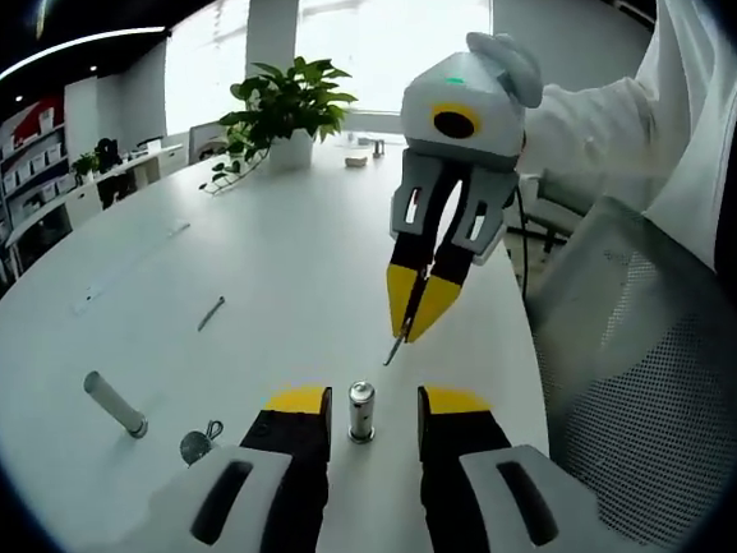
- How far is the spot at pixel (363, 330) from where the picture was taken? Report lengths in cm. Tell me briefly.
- 25.2cm from the camera.
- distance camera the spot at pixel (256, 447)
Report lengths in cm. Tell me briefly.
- Looks like 6.4cm.
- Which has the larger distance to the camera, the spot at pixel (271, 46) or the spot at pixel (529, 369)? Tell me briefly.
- The spot at pixel (271, 46).
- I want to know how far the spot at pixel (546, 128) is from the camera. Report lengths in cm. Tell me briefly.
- Depth: 16.7cm.
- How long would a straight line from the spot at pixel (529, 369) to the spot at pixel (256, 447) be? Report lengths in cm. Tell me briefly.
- About 23.5cm apart.
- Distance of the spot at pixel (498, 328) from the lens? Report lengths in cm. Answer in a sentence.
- It's about 25.3cm away.
